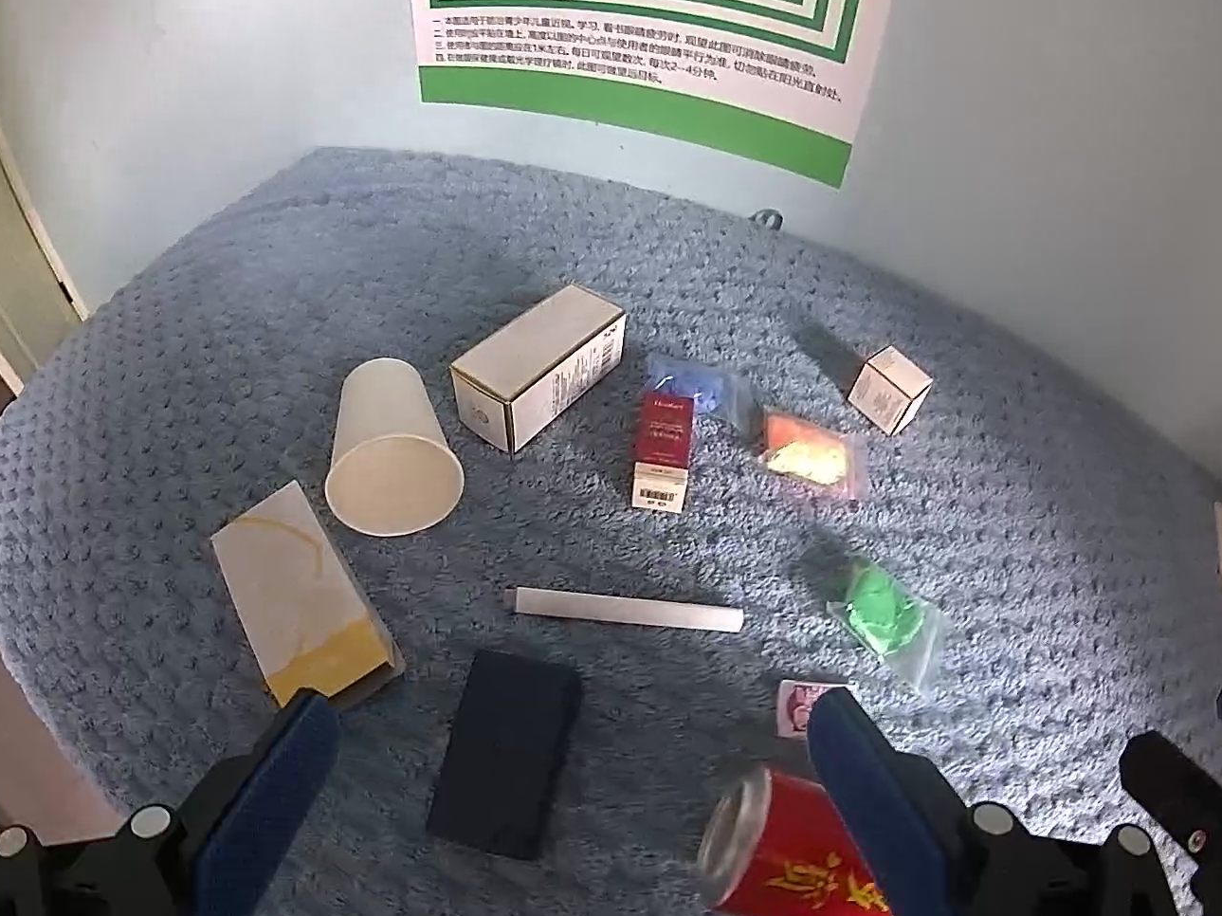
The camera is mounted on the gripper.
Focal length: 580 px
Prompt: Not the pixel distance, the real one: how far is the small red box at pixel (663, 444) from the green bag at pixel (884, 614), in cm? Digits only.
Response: 14.6

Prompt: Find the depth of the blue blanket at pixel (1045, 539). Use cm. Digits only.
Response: 30.3

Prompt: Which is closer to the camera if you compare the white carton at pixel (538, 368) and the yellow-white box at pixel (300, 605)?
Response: yellow-white box

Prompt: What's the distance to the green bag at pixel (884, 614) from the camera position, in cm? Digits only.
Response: 26.4

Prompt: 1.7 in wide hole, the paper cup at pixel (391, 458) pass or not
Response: no

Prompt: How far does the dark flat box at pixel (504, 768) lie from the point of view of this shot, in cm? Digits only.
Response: 22.5

